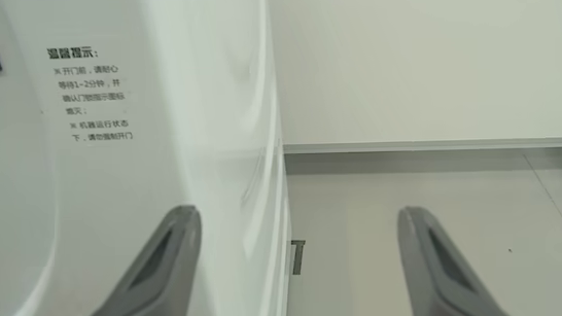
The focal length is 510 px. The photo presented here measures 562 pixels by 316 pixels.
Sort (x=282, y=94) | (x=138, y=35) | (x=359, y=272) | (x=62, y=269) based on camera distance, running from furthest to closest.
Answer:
(x=282, y=94) → (x=359, y=272) → (x=62, y=269) → (x=138, y=35)

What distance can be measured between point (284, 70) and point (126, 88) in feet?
1.944

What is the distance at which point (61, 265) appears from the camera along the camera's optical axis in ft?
0.770

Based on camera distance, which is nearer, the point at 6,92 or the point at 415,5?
the point at 6,92

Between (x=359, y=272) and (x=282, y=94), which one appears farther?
(x=282, y=94)

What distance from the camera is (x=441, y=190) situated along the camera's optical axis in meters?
0.795

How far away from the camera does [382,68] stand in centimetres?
75.9

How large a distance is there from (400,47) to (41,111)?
2.036 ft

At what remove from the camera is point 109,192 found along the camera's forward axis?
0.706ft

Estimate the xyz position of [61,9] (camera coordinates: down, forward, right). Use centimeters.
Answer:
(-5.1, 18.1, -7.6)

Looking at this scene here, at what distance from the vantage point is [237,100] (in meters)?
0.339

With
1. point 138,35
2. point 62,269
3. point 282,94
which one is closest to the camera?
point 138,35

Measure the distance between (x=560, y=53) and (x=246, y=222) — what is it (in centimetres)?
59.7

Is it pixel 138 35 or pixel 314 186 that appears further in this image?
pixel 314 186

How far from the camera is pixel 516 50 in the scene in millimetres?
734

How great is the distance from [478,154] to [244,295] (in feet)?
2.228

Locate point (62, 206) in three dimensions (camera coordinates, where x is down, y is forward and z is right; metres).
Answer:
(0.021, 0.219, -0.096)

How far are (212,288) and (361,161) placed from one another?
68.0cm

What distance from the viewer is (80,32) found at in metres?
0.184

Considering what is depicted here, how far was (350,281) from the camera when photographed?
628 millimetres

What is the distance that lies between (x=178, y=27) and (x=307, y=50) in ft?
1.837

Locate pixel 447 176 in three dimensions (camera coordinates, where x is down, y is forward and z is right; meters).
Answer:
(0.031, 0.833, 0.268)

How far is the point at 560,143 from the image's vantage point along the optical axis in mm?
794
